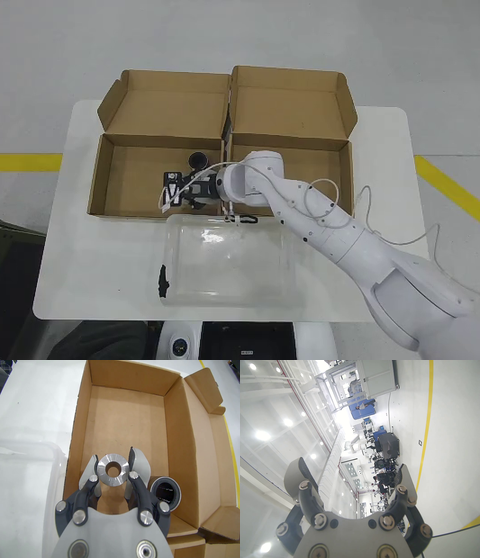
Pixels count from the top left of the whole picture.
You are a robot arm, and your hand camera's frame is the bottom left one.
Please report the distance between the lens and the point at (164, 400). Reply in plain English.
Depth: 24.7 centimetres.
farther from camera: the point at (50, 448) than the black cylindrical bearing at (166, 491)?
Yes
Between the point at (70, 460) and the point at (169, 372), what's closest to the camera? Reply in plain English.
Pretty sure it's the point at (70, 460).
